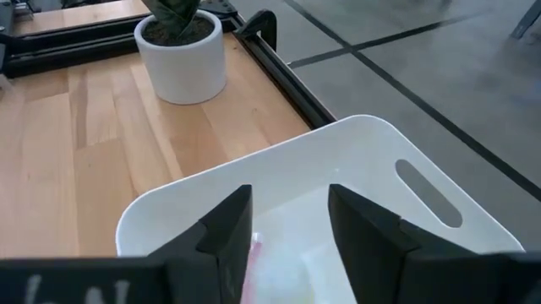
Q1. How far is the potted plant in front of your fingers, counting only the gripper's forward direction in metres? Just the number.
A1. 0.226

Q2. Aligning with the potted plant. Lateral correction? Vertical correction in metres?
A2. 0.109 left and 0.066 up

Q3. teleop check: sideways distance from claw to the white bin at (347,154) in metres?
A3. 0.051 right

Q4. The white bin: still ahead of the fingertips after they advance 0.14 metres in the direction they face? Reply YES or NO.
A4. NO.

